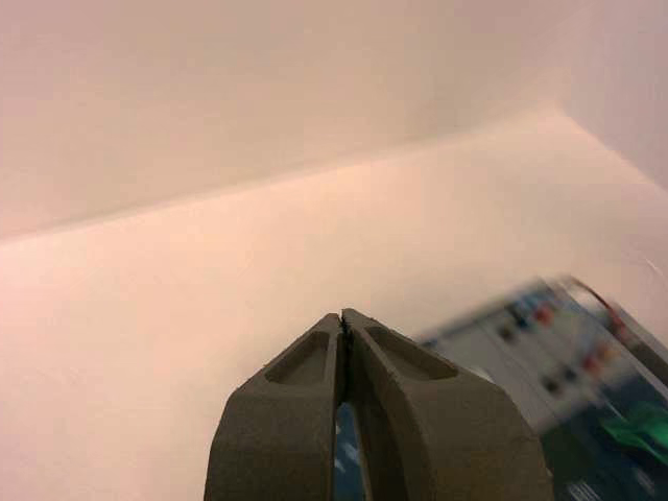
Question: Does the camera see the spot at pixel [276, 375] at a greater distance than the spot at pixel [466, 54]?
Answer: nope

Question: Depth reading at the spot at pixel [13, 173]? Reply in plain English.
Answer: The distance from the camera to the spot at pixel [13, 173] is 432 mm.

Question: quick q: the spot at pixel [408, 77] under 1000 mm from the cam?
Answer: yep

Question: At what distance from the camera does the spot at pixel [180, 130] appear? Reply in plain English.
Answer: Looking through the camera, the spot at pixel [180, 130] is about 481 mm away.

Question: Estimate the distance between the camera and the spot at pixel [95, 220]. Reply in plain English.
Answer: Along the camera's viewing axis, the spot at pixel [95, 220] is 512 mm out.

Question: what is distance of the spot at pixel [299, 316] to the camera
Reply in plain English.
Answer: In this image, the depth of the spot at pixel [299, 316] is roughly 457 mm.

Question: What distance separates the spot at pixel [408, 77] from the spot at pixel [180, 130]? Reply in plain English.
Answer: Taking depth into account, the spot at pixel [408, 77] and the spot at pixel [180, 130] are 289 mm apart.

